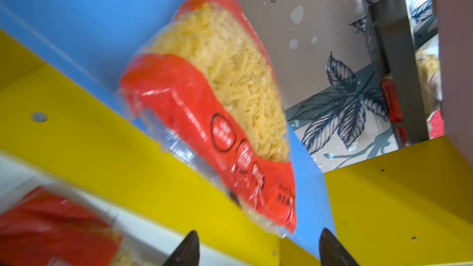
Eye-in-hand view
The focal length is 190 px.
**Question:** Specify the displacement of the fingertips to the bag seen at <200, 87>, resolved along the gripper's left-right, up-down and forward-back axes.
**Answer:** 3.1 centimetres left, 6.1 centimetres up and 3.8 centimetres forward

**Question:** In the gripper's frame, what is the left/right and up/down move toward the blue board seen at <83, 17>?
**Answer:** 10.1 centimetres left and 9.2 centimetres up

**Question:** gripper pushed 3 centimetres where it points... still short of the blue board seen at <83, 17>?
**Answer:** yes

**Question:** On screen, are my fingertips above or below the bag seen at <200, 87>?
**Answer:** below

